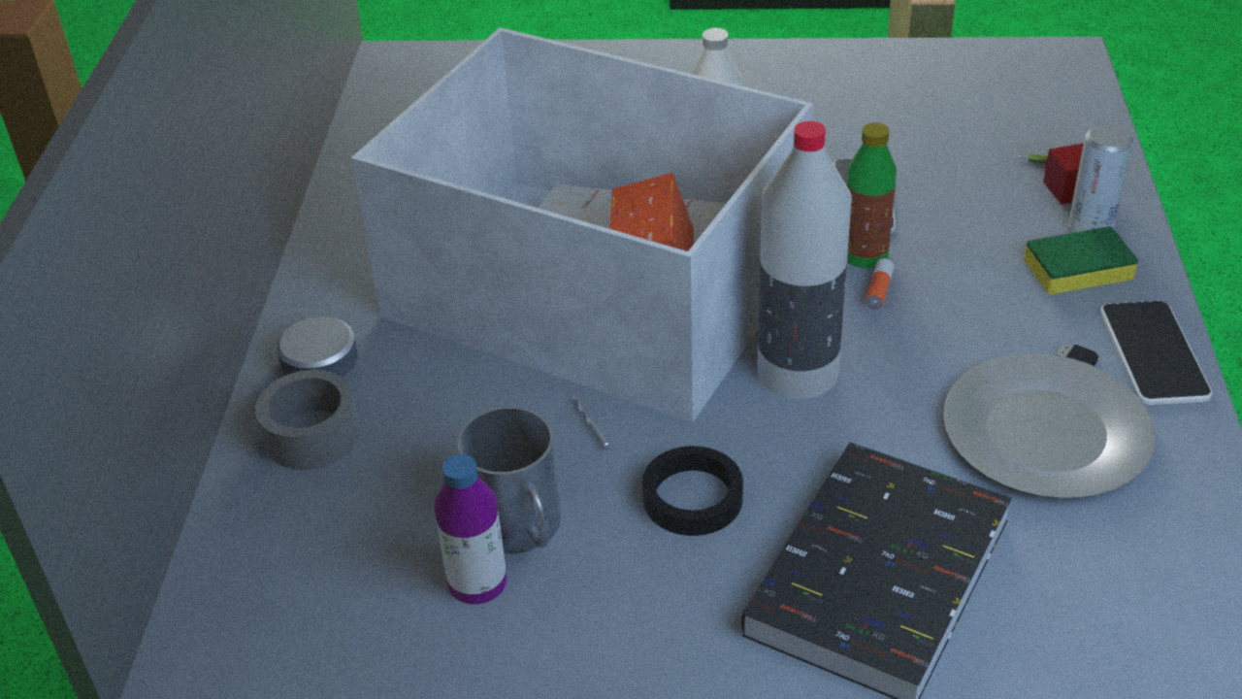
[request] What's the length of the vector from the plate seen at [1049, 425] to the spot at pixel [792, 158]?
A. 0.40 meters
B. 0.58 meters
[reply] A. 0.40 meters
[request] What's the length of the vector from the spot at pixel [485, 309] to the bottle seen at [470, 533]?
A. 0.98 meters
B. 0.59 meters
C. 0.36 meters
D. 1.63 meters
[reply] C. 0.36 meters
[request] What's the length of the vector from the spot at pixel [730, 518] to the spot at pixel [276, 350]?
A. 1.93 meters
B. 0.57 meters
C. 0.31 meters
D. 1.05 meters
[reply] B. 0.57 meters
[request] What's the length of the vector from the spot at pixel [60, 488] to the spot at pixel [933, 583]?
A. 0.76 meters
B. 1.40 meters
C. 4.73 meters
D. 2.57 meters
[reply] A. 0.76 meters
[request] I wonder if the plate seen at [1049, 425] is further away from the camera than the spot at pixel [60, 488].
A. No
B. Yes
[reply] B. Yes
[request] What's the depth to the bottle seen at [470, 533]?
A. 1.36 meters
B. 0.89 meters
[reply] A. 1.36 meters
